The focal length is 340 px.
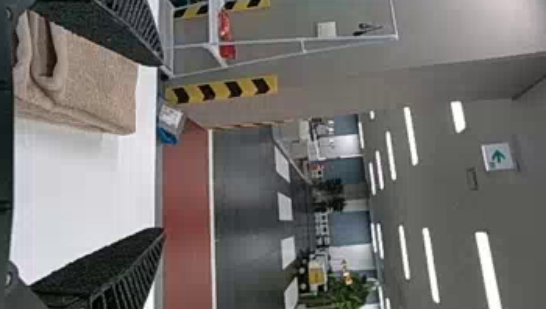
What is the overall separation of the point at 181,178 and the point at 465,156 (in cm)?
326.3

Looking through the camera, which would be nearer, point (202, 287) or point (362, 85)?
point (362, 85)

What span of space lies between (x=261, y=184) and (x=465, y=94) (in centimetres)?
348.4

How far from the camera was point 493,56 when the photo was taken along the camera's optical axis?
79.09 inches

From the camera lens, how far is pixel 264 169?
5870 millimetres

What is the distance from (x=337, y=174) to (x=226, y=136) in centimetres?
1121.0

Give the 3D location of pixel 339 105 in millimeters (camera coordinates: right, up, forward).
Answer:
(536, 396, 2689)

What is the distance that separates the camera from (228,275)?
3.51 meters

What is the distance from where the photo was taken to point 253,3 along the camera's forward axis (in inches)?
95.29

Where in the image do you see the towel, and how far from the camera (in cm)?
(89, 80), 37.3 cm

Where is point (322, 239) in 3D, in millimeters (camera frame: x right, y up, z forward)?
(2057, -3528, 14053)

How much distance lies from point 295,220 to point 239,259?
5.37 m

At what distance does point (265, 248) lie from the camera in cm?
532.1

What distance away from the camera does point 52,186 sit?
0.38 m

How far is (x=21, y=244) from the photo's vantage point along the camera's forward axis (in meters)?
0.33

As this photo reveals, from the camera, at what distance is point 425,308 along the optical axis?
21.821 ft

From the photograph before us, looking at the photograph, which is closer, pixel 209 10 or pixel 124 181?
pixel 124 181

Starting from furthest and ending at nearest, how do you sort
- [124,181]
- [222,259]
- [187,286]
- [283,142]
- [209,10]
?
1. [283,142]
2. [222,259]
3. [187,286]
4. [209,10]
5. [124,181]
